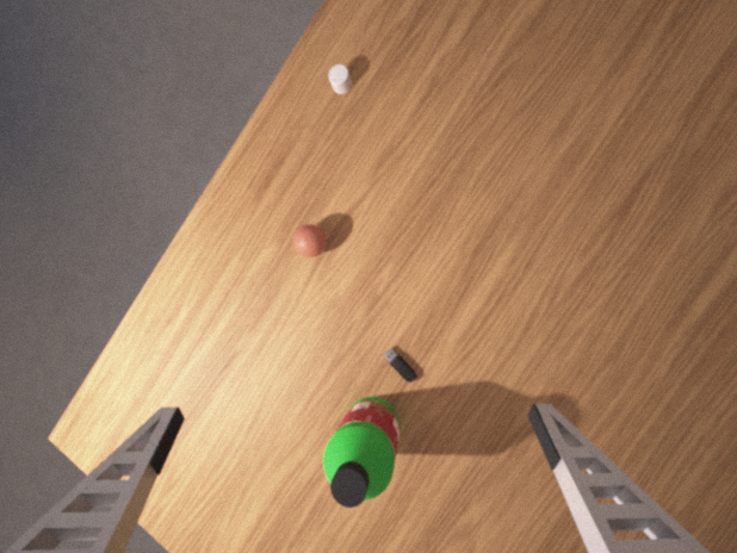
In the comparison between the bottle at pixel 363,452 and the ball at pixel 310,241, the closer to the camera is the bottle.
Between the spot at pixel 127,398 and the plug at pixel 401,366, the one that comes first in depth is the plug at pixel 401,366.
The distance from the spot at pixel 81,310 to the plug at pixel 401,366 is 1.569 m.
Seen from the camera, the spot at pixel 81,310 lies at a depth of 1.407 m.
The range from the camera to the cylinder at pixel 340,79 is 0.419 m.
